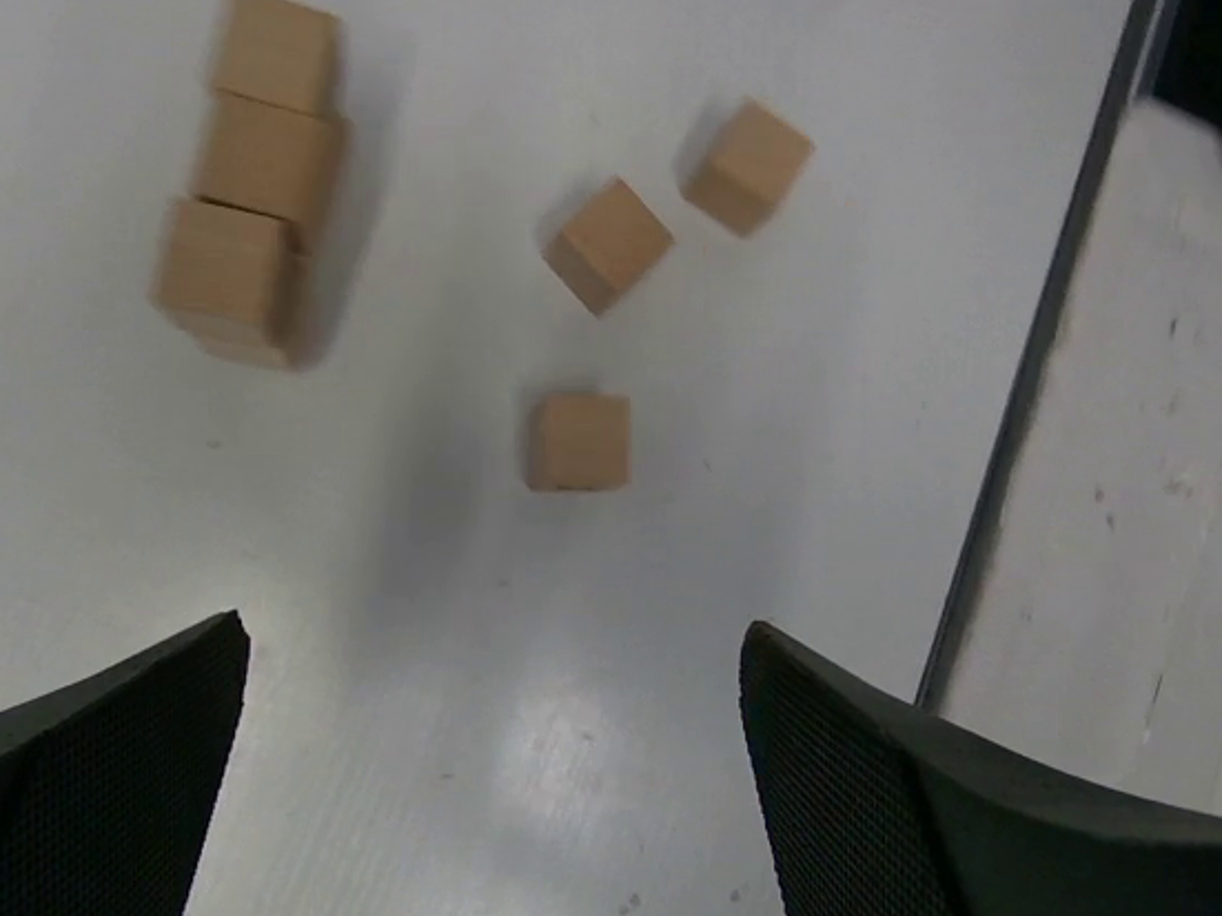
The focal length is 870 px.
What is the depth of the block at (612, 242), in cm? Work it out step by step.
Actual span ≈ 3.9 cm
Edge pixels: (567, 288), (646, 209)
Span in pixels = √((646 − 567)² + (288 − 209)²) = 112 px
Distance from the camera = focal length × actual span ÷ span in pixels = 870 × 3.9 ÷ 112 = 30.3 cm
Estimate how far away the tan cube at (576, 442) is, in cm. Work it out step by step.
Actual span ≈ 3.3 cm
Edge pixels: (531, 442), (628, 442)
Span in pixels = 628 − 531 = 97 px
Distance from the camera = focal length × actual span ÷ span in pixels = 870 × 3.3 ÷ 97 = 29.6 cm
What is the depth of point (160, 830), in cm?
11.5
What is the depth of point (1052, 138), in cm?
35.6
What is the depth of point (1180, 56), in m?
0.361
